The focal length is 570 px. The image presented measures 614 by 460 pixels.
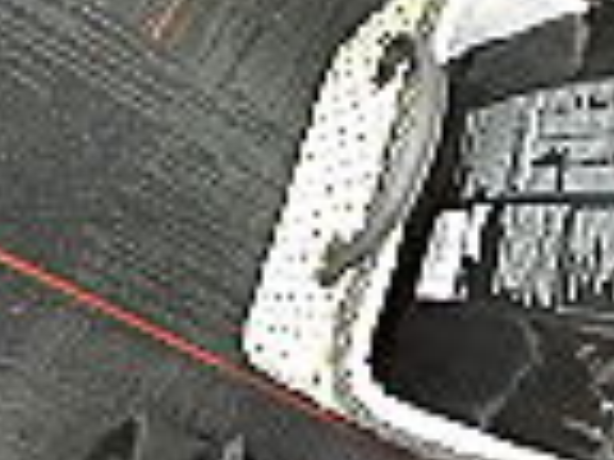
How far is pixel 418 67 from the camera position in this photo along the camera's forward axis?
0.285m

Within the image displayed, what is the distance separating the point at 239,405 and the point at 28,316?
16.6cm

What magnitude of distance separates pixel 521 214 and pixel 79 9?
349 mm

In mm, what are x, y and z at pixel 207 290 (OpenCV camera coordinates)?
(-76, 47, 443)

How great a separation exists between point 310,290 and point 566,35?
0.755 ft

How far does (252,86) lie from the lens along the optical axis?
470 millimetres

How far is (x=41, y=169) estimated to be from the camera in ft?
1.351

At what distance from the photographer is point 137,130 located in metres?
0.437

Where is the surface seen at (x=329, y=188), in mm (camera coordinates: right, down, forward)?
(15, -28, 389)

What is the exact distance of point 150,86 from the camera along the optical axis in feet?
1.452

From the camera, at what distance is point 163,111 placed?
444mm

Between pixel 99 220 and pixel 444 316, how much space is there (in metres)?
0.254

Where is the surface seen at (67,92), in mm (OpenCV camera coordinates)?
(-177, -101, 423)

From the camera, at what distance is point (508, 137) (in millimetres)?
356

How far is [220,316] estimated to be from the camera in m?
0.444

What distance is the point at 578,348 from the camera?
0.284m

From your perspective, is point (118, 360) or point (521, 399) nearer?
point (521, 399)

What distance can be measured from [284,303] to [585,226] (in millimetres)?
192

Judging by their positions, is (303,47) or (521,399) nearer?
(521,399)

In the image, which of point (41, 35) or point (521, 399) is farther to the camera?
point (41, 35)

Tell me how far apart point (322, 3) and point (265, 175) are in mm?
164
